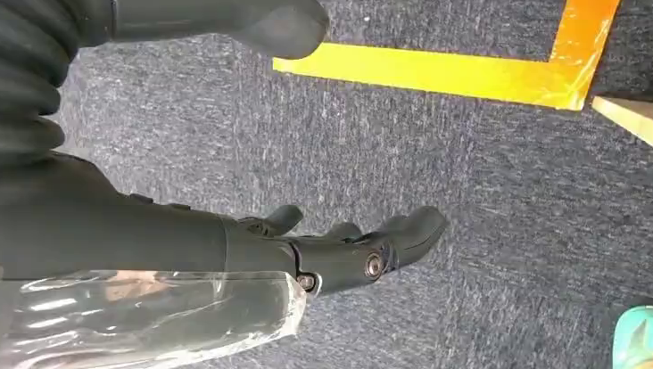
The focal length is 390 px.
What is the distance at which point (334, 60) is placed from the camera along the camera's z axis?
72.6cm

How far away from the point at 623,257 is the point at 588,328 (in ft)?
0.47

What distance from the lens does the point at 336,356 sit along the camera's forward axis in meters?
0.92

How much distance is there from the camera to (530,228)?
0.64 meters

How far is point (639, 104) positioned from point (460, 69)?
0.827ft

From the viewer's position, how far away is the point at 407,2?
25.13 inches

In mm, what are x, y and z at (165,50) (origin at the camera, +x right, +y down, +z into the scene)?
(-381, -319, 918)

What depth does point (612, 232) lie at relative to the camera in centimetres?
58.8

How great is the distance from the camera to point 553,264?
64.2cm

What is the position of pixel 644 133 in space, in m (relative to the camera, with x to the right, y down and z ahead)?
(0.248, -0.040, 0.290)

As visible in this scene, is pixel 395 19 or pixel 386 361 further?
pixel 386 361

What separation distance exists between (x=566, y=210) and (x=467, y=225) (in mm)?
160

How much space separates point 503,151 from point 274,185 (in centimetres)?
48.0

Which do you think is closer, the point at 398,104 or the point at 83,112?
the point at 398,104

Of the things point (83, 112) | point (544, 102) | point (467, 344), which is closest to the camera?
point (544, 102)

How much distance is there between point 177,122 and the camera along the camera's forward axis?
960mm

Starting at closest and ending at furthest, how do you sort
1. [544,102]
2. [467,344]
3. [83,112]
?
[544,102]
[467,344]
[83,112]

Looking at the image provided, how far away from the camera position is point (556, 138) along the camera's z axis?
0.59 meters

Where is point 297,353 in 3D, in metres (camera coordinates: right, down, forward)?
(-0.072, 0.426, 0.978)

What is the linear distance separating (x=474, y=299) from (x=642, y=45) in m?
0.49

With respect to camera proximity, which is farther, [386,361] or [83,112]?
[83,112]

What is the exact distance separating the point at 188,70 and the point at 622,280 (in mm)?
947

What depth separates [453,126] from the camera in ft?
2.15
